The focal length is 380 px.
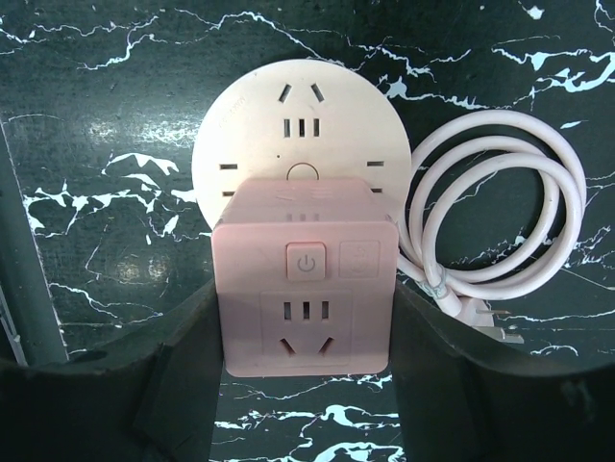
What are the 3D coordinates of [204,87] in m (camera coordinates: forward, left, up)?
(0.181, 0.052, 0.071)

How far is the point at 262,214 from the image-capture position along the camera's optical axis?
122 millimetres

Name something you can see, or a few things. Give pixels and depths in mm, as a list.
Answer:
- small pink plug [488,323]: 228 mm
- pink plastic cube socket [306,279]: 120 mm

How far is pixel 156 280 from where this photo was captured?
22.2 cm

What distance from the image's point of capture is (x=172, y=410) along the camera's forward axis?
0.277ft

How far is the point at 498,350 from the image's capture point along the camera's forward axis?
0.078m

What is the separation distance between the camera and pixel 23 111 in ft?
0.597

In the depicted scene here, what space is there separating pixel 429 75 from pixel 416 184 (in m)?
0.055

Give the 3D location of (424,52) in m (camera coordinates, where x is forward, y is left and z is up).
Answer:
(0.179, -0.054, 0.087)

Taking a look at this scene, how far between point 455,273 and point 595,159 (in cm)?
9.7

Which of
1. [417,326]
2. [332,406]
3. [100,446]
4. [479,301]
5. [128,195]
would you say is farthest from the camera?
[332,406]

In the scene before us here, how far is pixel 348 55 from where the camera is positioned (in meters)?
0.178

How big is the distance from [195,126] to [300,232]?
105 millimetres

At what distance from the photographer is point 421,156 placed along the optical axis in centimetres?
19.2

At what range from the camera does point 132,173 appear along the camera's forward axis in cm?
19.6

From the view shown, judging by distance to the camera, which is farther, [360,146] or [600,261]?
[600,261]

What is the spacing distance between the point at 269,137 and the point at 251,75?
0.083ft

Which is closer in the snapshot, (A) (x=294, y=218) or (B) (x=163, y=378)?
(B) (x=163, y=378)
